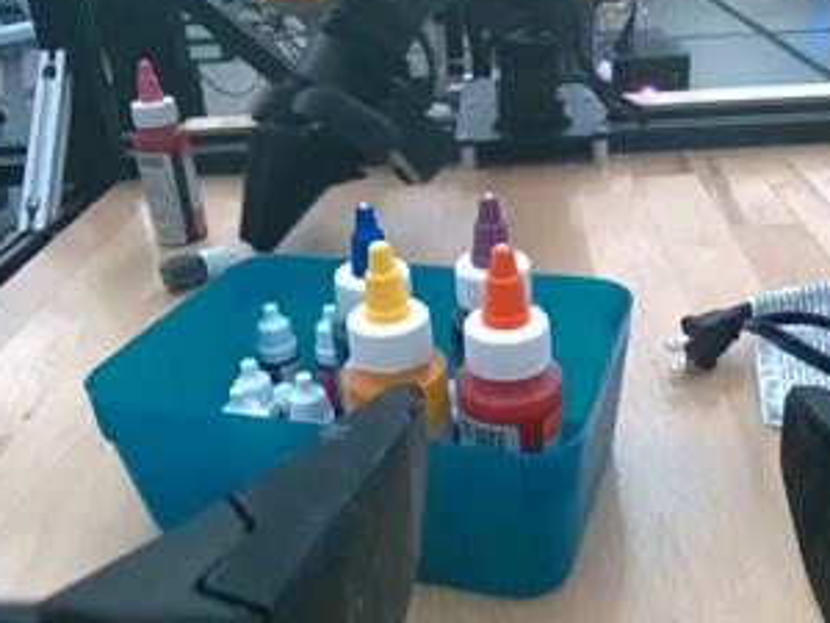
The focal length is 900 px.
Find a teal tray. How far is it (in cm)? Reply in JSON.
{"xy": [507, 499], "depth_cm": 27.7}
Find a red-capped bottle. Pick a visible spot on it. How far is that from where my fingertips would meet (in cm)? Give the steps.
Where the fingertips would meet: pixel (610, 458), depth ≈ 10.9 cm
Red-capped bottle: pixel (507, 380), depth ≈ 27.0 cm
Forward = object depth - fingertip depth = 27.0 - 10.9 = 16.1 cm
Right of the fingertips ≈ -1.5 cm
Down from the fingertips ≈ 0.4 cm
Straight-line distance = sqrt(forward^2 + right^2 + down^2) = sqrt(16.1^2 + (-1.5)^2 + 0.4^2) = 16.2 cm
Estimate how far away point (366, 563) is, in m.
0.08
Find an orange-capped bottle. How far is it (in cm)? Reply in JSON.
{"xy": [397, 358], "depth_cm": 28.1}
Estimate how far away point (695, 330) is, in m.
0.42
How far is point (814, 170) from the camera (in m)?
0.68
